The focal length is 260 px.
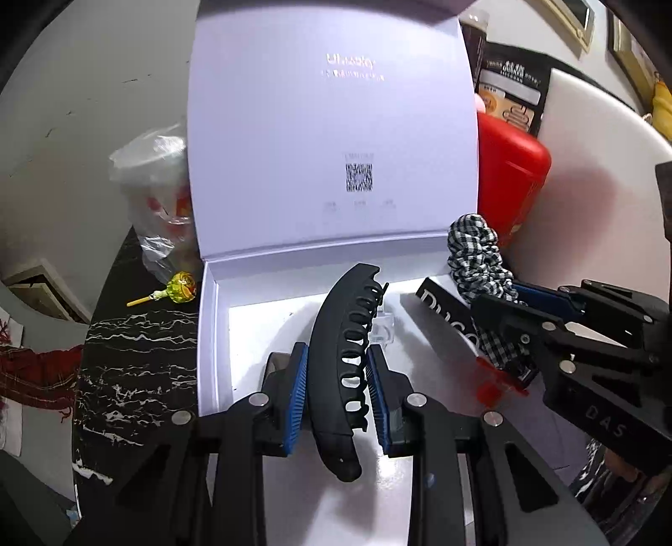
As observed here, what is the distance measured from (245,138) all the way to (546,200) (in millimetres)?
286

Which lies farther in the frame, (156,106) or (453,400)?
(156,106)

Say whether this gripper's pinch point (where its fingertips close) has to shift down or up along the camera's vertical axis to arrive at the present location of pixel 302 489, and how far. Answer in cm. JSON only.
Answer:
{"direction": "down", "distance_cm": 9.5}

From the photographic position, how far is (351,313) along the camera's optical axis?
133 millimetres

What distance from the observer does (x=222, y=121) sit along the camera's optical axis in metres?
0.129

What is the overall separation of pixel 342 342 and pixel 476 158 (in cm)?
18.7

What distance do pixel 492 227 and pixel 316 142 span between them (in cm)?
18.0

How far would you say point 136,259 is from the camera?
23.3 centimetres

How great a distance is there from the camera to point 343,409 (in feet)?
0.311

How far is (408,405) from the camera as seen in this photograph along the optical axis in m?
0.076

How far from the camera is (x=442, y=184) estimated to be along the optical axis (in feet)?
0.590

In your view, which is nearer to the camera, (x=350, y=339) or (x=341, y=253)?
(x=350, y=339)

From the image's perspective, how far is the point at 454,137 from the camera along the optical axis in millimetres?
166

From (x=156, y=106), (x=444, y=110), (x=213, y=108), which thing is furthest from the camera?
(x=156, y=106)

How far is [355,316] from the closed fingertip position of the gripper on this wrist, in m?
0.021

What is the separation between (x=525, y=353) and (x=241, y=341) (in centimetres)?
19.0

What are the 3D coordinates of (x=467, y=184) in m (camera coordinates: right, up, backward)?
(0.111, 0.084, -0.185)

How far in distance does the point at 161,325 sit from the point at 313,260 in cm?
14.7

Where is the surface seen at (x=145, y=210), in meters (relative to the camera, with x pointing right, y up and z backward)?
(-0.145, 0.057, -0.153)

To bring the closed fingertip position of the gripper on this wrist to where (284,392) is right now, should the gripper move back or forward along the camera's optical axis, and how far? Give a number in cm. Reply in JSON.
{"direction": "back", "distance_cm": 4.7}

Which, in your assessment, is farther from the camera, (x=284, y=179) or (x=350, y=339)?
(x=284, y=179)

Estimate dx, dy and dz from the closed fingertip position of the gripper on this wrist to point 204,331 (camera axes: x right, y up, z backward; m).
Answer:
(-0.075, 0.008, -0.004)

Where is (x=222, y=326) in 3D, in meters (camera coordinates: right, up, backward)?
(-0.081, -0.030, -0.172)

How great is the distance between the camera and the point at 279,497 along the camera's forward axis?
4.64 inches

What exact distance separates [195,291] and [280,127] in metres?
0.151

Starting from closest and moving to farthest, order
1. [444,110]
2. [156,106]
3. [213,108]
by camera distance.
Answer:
[213,108] < [444,110] < [156,106]

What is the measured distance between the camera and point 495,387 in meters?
0.153
